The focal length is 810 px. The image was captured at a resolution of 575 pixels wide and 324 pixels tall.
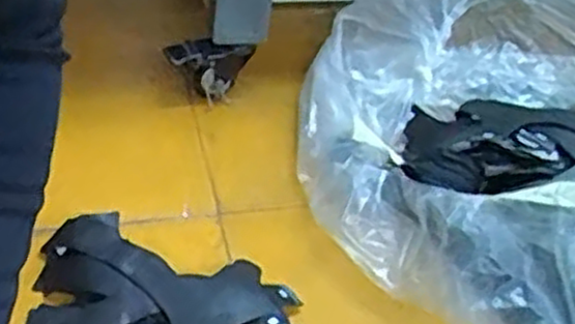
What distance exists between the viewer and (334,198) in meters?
0.676

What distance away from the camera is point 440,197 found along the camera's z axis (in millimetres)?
619

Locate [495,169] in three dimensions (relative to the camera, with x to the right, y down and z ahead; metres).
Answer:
(0.164, 0.006, 0.652)

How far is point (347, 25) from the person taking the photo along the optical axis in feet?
2.628

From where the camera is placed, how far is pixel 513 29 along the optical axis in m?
0.761

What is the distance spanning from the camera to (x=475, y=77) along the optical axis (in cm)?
76.1

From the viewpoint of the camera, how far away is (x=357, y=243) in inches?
25.63

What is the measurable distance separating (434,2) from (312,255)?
0.262 m

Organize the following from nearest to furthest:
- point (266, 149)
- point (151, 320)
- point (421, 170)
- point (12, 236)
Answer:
point (12, 236) < point (151, 320) < point (421, 170) < point (266, 149)

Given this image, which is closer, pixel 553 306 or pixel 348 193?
pixel 553 306

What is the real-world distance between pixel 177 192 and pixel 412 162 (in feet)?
0.694

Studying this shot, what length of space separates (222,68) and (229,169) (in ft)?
0.349

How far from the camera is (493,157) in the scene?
26.60 inches

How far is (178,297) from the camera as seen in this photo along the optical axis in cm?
60.2

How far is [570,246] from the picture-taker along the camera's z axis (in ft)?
1.939

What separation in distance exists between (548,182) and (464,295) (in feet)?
0.334

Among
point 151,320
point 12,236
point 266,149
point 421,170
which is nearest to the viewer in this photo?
point 12,236

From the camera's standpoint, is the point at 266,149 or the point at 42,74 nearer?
the point at 42,74

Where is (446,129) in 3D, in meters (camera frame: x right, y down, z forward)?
(0.145, -0.029, 0.754)

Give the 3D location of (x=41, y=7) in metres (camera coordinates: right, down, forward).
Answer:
(-0.114, -0.072, 0.370)

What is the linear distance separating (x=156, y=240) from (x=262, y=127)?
0.562 ft

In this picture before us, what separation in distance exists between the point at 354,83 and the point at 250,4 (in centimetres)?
12.1

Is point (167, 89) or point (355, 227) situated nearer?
point (355, 227)
